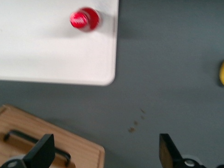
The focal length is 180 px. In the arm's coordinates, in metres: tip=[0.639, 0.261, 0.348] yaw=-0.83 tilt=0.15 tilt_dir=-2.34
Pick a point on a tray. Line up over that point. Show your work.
Tray: pixel (26, 43)
Going straight down, the gripper lands at: (111, 59)
Gap right in the picture ≈ -0.232 m
Gap up in the picture ≈ 0.053 m
Picture right, in the arm's axes = (cos(yaw), sin(yaw)) = (cos(-0.83), sin(-0.83)) = (0.675, -0.738)
Picture up, in the arm's axes = (-sin(yaw), cos(yaw)) = (0.738, 0.675)
Move = gap right * picture right + gap up * picture up = -0.232 * (0.675, -0.738) + 0.053 * (0.738, 0.675) = (-0.117, 0.207) m
Goal = tip + move = (0.639, 0.261) + (-0.117, 0.207) = (0.522, 0.468) m
Distance to move = sqrt((-0.117)^2 + 0.207^2) = 0.238 m
Already lined up (within 0.02 m)? 0.238 >= 0.02, so no
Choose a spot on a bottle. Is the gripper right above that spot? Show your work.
Bottle: pixel (85, 19)
Going straight down, the gripper lands at: (111, 59)
Gap right in the picture ≈ -0.039 m
Gap up in the picture ≈ 0.103 m
Picture right, in the arm's axes = (cos(yaw), sin(yaw)) = (cos(-0.83), sin(-0.83)) = (0.675, -0.738)
Picture up, in the arm's axes = (-sin(yaw), cos(yaw)) = (0.738, 0.675)
Move = gap right * picture right + gap up * picture up = -0.039 * (0.675, -0.738) + 0.103 * (0.738, 0.675) = (0.050, 0.098) m
Goal = tip + move = (0.639, 0.261) + (0.050, 0.098) = (0.689, 0.359) m
Distance to move = sqrt(0.050^2 + 0.098^2) = 0.110 m
Lined up (within 0.02 m)? 0.110 >= 0.02, so no
